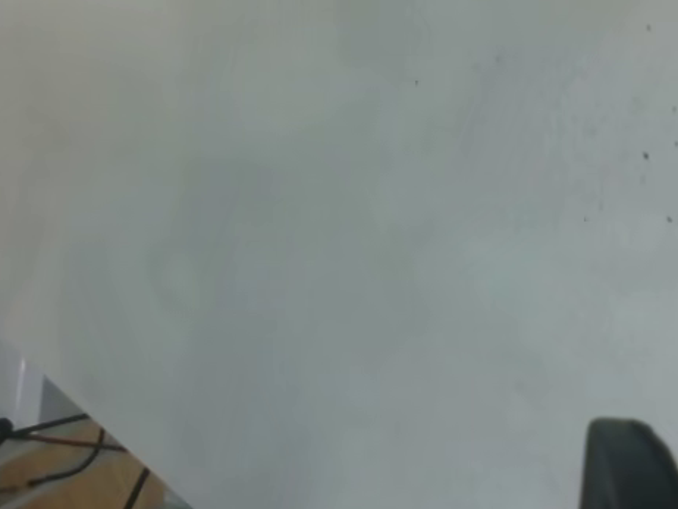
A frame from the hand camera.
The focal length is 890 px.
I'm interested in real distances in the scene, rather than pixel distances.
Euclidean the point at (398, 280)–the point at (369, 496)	8.2 cm
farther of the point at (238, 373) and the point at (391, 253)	the point at (238, 373)
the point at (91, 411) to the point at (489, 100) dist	24.4 cm
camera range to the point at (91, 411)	39.9 cm
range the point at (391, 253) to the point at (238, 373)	9.0 cm
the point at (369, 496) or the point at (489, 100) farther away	the point at (369, 496)
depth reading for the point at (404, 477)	29.5 cm
